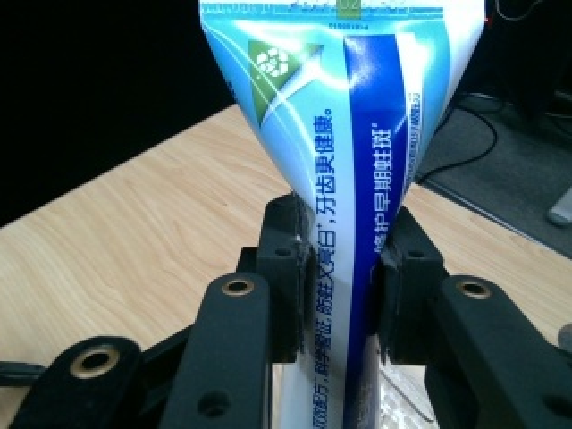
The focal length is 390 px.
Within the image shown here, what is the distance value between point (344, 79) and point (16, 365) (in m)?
0.358

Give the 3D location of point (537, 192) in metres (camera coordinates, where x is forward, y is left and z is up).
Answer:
(1.347, -0.899, 0.080)

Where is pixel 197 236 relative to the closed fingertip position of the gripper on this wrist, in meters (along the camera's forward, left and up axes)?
(0.322, 0.111, -0.016)

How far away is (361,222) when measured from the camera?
3.18 inches

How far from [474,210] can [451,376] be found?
1396mm

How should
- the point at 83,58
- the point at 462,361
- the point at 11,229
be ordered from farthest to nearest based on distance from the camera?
the point at 83,58 > the point at 11,229 > the point at 462,361

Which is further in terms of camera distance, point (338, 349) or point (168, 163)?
point (168, 163)

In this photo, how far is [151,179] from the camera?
51.0 centimetres

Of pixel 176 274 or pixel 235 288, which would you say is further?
pixel 176 274

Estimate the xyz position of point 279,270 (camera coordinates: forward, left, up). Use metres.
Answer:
(0.079, 0.001, -0.011)

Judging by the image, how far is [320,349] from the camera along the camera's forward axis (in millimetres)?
90

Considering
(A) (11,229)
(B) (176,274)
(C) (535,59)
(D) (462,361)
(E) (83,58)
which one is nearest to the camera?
(D) (462,361)

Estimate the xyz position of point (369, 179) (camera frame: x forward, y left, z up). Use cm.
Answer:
(7.8, -1.7, 0.7)

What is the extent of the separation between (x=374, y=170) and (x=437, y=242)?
35.6 cm

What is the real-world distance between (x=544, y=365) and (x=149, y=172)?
521 millimetres

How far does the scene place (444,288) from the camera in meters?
0.073

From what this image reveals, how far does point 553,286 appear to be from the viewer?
354 millimetres

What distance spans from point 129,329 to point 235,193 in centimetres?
19.4

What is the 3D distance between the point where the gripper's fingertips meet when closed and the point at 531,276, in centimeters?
34.1

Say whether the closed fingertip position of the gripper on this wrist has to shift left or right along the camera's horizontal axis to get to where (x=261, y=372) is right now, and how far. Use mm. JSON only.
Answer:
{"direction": "left", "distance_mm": 17}

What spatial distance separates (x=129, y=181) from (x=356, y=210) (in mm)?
485

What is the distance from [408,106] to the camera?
0.244 feet

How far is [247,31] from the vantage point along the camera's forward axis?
0.074 meters

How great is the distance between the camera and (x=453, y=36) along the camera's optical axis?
0.244 ft

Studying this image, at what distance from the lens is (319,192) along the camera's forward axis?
3.16 inches

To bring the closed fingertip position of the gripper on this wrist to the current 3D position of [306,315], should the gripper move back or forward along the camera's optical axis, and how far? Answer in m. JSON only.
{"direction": "back", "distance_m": 0.022}
